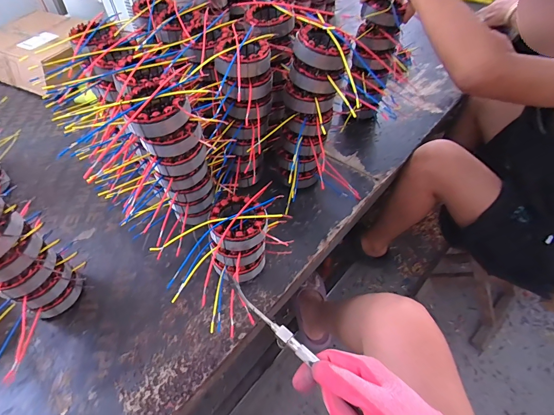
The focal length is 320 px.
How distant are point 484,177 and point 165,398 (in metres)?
0.706

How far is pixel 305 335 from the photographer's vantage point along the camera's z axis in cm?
83.4

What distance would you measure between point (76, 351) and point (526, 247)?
2.839 ft

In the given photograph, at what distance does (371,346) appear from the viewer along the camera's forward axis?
47.9 centimetres

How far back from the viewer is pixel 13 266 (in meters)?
0.376

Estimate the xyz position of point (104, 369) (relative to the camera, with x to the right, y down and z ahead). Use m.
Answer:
(-0.244, 0.228, 0.427)

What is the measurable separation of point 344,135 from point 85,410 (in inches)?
27.11

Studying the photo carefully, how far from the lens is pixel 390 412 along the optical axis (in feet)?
0.889

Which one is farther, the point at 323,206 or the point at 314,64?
the point at 323,206

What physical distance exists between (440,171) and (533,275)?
0.320 m

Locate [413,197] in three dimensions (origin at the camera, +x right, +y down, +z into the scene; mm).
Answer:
(305, -23, 761)

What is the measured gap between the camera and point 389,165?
695 mm

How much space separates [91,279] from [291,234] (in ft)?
1.153

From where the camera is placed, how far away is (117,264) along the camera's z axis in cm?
53.5

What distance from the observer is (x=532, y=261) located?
0.732 meters

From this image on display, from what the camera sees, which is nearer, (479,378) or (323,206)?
(323,206)

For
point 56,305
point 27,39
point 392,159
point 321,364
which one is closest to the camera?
point 321,364

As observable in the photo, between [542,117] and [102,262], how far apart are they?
2.610 feet

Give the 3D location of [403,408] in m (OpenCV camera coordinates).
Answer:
(0.103, 0.166, 0.275)

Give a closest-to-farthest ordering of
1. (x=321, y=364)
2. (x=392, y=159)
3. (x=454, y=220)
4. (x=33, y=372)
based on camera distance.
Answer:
(x=321, y=364), (x=33, y=372), (x=392, y=159), (x=454, y=220)

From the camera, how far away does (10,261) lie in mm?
368

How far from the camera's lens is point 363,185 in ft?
2.175

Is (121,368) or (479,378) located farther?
(479,378)
